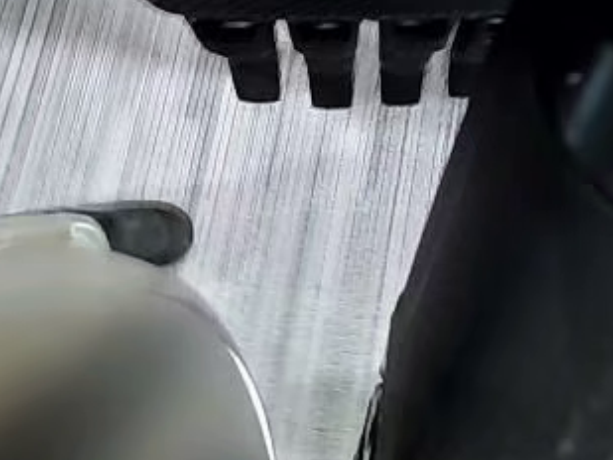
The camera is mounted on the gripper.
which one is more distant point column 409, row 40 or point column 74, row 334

That's point column 74, row 334.

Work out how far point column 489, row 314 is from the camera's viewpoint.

6.0 centimeters, roughly.

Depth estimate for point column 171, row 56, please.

About 62.7 centimeters from the camera.

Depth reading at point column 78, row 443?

Looks like 16.2 centimeters.

